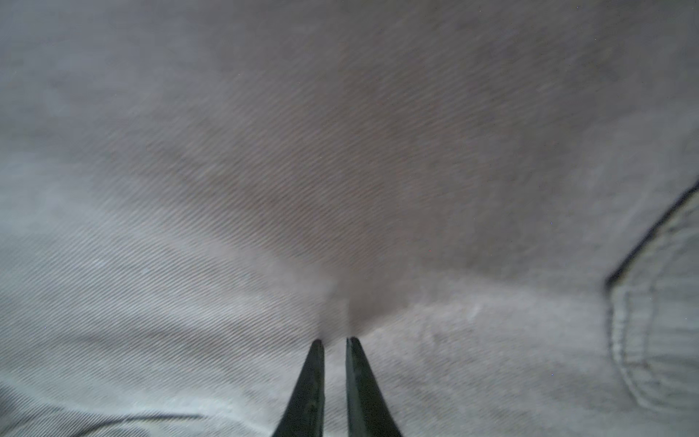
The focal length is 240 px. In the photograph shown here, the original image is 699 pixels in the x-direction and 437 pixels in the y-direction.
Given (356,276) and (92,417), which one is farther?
(92,417)

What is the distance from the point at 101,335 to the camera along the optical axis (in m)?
0.10

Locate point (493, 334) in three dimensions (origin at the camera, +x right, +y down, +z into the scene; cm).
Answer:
(6.4, 4.6, 10.2)

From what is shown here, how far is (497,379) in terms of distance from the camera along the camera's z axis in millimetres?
110

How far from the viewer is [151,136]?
75 mm

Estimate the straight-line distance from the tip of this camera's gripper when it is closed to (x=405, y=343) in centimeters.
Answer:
3.0

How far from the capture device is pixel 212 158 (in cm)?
7.8

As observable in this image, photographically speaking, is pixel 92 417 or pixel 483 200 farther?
pixel 92 417

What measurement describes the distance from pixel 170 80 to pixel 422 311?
115 mm

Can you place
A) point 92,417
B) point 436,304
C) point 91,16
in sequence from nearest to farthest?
1. point 91,16
2. point 436,304
3. point 92,417

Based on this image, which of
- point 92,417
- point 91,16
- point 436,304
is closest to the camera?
point 91,16

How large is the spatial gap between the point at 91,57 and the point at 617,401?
0.741 feet

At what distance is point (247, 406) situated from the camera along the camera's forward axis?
12.4 centimetres

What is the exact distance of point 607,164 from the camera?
7.6 centimetres

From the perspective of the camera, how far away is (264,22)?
2.58 inches

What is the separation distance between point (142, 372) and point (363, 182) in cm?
12.9

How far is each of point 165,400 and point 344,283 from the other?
10.9cm

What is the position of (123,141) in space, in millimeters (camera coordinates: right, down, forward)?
(-67, -22, 75)

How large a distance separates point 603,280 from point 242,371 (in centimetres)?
15.1

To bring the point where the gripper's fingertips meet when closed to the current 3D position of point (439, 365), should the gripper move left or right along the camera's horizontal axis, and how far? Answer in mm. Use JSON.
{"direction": "right", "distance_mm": 44}

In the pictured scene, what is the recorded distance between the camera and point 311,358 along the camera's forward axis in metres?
0.08

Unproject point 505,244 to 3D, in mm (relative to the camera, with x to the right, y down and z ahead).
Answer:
(59, 9, 88)

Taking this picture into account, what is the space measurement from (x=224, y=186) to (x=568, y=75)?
0.11m

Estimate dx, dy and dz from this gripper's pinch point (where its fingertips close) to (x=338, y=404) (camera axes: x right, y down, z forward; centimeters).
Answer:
(-0.2, 3.9, 3.0)

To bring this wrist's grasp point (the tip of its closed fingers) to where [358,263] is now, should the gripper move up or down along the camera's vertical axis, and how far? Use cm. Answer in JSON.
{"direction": "up", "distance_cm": 3.4}

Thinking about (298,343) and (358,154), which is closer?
(358,154)

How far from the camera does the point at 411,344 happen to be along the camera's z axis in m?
0.11
